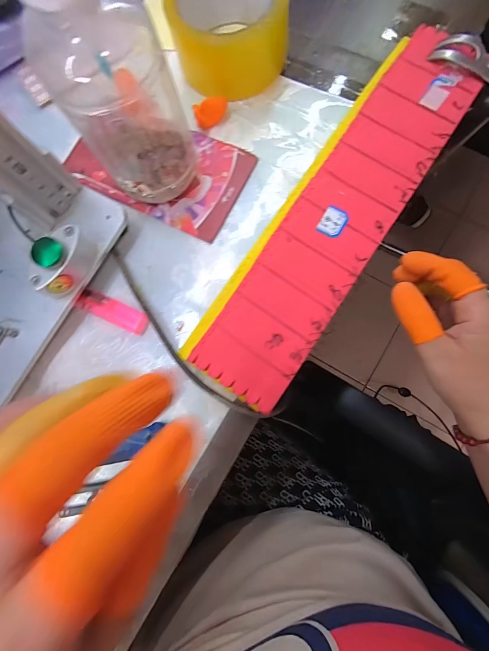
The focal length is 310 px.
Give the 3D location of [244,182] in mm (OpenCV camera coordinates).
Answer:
(0, -129, 284)

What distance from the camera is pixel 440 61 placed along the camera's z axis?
26.1 cm

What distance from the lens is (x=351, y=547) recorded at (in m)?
0.269

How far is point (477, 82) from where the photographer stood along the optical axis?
255mm

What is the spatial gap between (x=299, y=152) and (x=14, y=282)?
0.901ft

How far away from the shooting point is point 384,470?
15.34 inches

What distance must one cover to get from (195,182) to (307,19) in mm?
207

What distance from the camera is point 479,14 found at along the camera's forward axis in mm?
294

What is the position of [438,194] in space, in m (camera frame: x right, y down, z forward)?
(0.592, -0.398, 0.938)

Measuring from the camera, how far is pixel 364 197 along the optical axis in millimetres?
244

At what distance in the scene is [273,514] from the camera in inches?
12.47

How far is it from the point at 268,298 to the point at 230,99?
0.208 meters

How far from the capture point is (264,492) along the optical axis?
34.9 centimetres

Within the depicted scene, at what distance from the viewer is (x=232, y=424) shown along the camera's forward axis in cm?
24.5

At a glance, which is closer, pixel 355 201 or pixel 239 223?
pixel 355 201

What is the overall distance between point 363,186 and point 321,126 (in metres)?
0.084

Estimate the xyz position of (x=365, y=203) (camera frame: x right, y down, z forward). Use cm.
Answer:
(9.5, -9.6, 24.3)

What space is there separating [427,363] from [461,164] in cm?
95.8

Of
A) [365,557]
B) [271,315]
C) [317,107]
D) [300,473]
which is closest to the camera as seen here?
[271,315]

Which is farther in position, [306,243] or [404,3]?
[404,3]

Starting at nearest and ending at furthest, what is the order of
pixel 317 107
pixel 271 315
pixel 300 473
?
pixel 271 315 < pixel 317 107 < pixel 300 473

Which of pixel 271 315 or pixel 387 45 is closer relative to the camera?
pixel 271 315

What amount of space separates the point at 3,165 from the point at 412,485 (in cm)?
49.7
